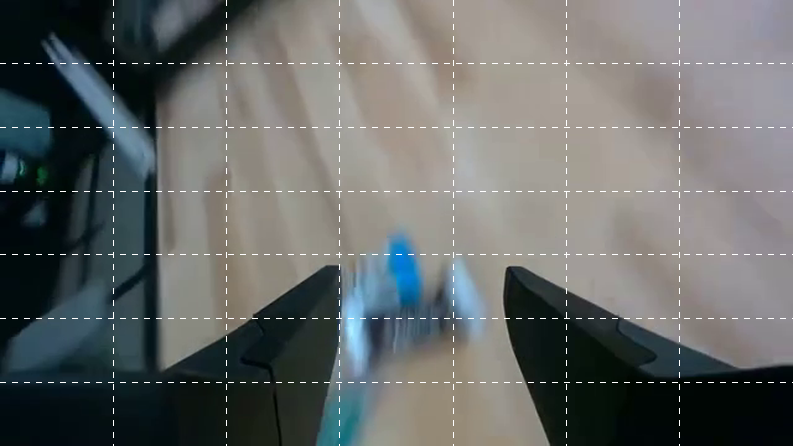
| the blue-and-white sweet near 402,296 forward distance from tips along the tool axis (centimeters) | 10.4 |
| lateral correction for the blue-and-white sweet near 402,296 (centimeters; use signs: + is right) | -0.6 |
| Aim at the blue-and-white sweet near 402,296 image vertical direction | down |
